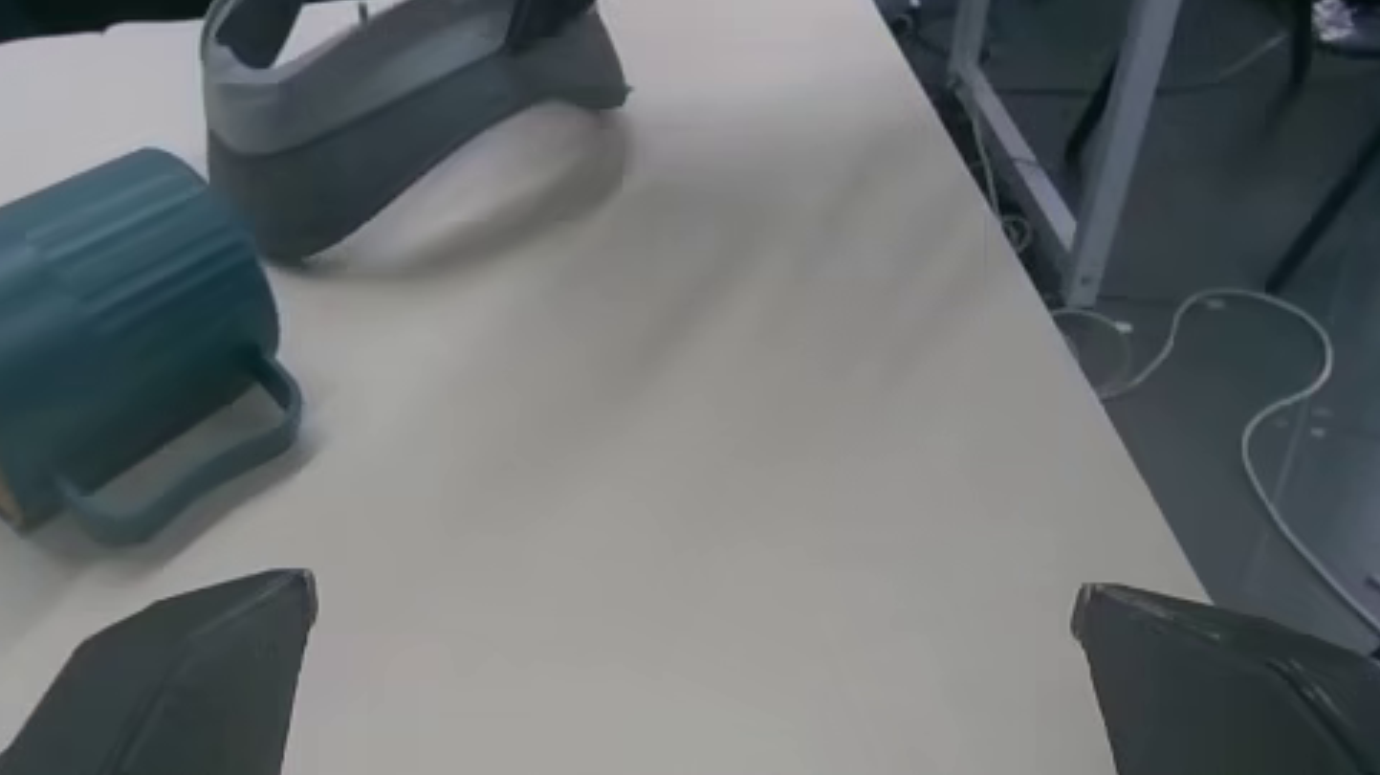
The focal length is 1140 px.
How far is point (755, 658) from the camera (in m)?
0.28
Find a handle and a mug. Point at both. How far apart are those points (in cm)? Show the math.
Handle: at (110, 526), depth ~ 31.7 cm
Mug: at (58, 334), depth ~ 29.2 cm
Gap in the image plane ~ 5.0 cm
Depth gap = 31.7 - 29.2 = 2.5 cm
Total distance = sqrt(gap in the image plane**2 + depth gap**2) = sqrt(5.0**2 + 2.5**2) = 5.6 cm
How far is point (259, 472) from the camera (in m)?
0.35
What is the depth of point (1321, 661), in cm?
7.7
